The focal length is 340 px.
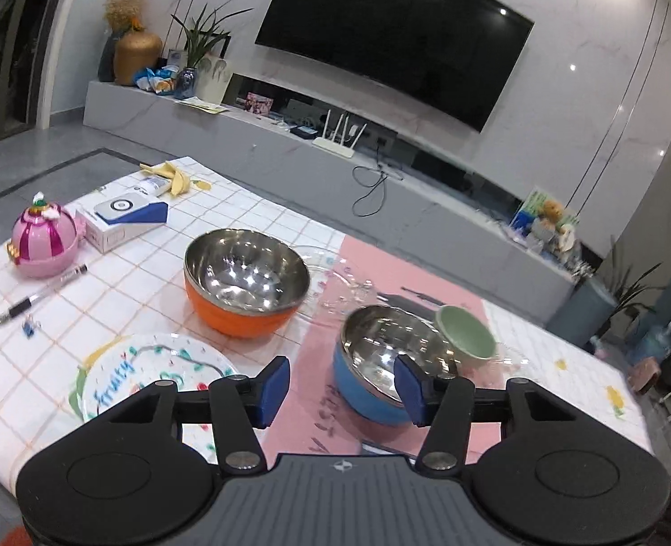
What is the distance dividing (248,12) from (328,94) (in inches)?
26.29

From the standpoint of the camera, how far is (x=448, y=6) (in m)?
1.113

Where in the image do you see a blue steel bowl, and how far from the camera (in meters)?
(386, 356), 0.323 meters

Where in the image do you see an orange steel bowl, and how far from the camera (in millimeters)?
(247, 280), 343 millimeters

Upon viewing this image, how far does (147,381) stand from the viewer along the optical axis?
24.1 cm

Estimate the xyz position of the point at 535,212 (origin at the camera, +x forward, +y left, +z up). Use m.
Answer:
(1.576, -1.093, 0.340)

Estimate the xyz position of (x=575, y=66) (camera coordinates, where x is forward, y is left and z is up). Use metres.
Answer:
(1.148, -1.240, 1.095)

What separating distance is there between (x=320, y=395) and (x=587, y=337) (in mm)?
1733

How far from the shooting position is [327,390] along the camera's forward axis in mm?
317

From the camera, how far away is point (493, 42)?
115.4 centimetres

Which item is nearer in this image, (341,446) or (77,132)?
(341,446)

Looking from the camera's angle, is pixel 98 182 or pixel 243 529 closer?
pixel 243 529

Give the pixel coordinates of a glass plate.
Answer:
[336,280]

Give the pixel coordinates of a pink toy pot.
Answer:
(45, 242)

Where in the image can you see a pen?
[41, 295]

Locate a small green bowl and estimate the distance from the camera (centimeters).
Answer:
[466, 336], 43.2 centimeters

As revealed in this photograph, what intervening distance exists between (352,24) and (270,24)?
406 millimetres

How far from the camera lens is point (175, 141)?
152.3cm

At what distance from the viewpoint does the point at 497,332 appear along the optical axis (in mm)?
534

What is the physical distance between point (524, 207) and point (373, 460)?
1.894 meters

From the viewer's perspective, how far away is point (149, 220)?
0.397m

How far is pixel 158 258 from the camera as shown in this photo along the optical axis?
372 mm
